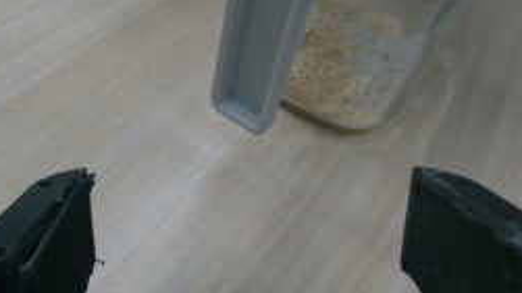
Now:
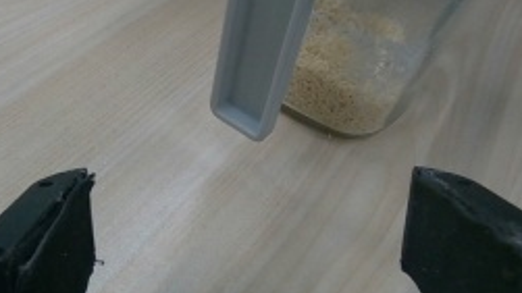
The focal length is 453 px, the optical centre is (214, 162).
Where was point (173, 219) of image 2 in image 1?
[174, 212]
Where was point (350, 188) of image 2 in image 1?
[349, 182]
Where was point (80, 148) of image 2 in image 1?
[82, 142]
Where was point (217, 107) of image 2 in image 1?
[218, 101]
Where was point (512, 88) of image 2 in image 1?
[511, 84]
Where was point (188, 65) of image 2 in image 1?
[189, 61]
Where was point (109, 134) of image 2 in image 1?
[111, 128]
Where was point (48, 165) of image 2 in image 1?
[51, 158]
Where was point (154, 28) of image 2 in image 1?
[156, 24]
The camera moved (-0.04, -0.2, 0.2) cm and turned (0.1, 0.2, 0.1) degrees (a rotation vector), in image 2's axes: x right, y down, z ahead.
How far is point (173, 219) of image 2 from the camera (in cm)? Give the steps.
Match in image 1: (174, 212)
Lens distortion: small
Without the rotation = (174, 212) rotated by (-0.1, -0.2, -0.1) degrees = (172, 213)
Shift in y = 213 - 219 = -6 px, too small to triangulate
Depth ≈ 15.2 cm
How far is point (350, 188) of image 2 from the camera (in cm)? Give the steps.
Match in image 1: (349, 182)
Lens distortion: small
Without the rotation = (349, 182) rotated by (-0.1, -0.2, -0.1) degrees = (347, 183)
Shift in y = 183 - 188 = -5 px, too small to triangulate
Depth ≈ 16.6 cm
